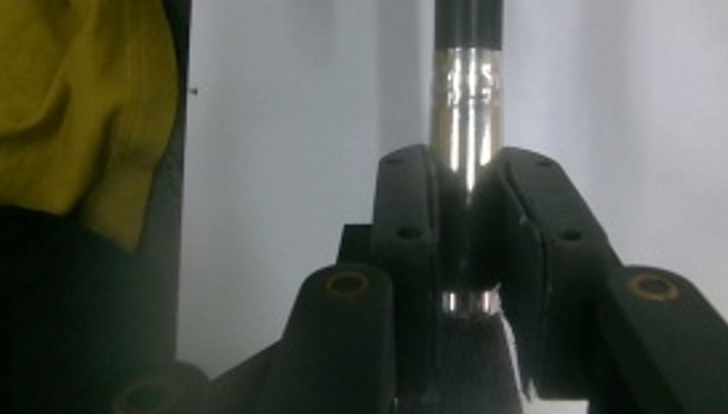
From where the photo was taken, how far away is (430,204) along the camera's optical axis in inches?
3.29

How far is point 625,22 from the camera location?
0.501ft

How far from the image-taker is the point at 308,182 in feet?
0.551

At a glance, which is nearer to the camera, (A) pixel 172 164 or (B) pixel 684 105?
(B) pixel 684 105

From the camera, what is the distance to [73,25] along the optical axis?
25.2cm

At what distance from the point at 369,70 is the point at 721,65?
0.321ft

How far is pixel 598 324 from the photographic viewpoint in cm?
6.9

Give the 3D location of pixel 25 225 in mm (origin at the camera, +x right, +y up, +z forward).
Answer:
(-130, -7, 235)

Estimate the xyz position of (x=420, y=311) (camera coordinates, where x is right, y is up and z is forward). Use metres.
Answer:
(0.007, -0.013, 0.074)

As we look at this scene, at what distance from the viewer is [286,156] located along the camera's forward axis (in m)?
0.169

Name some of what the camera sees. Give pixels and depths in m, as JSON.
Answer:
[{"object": "brush", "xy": [468, 41], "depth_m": 0.080}]

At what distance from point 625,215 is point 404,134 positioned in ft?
0.214

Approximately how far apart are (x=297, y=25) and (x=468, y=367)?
116mm

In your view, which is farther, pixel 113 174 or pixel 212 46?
pixel 113 174

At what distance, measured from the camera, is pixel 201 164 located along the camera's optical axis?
17.3 centimetres

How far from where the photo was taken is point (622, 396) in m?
0.061

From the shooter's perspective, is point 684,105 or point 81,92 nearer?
point 684,105

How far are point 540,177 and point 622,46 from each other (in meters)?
0.088
